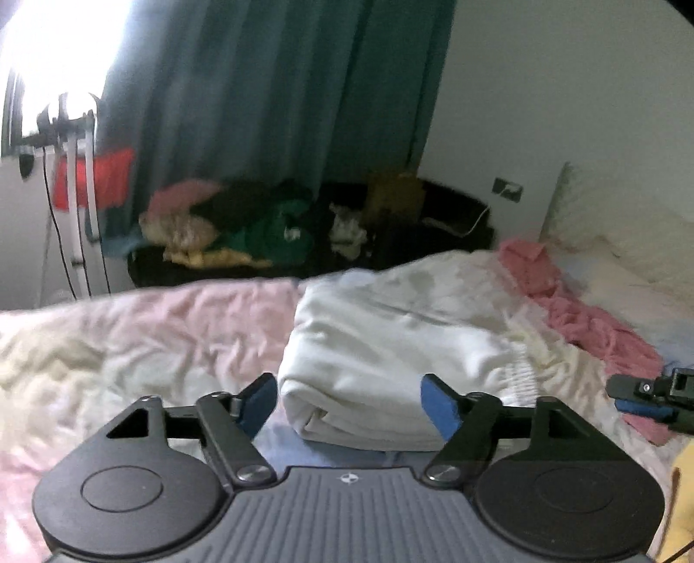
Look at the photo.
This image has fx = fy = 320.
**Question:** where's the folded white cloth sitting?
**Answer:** The folded white cloth is on the bed.

**Question:** How far would I have to move to get from the point at 388,234 to the teal curtain at 269,95 in a straight line? [cm]
**Answer:** 83.8

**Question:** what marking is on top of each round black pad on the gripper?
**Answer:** a circle outline

**Question:** What is the depth value of the pillow at 616,234? [cm]
**Answer:** 106.1

**Question:** From this vantage point, how far off is the pink garment at 576,302? [cm]
**Answer:** 87.3

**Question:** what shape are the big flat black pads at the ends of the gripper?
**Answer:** round, like discs

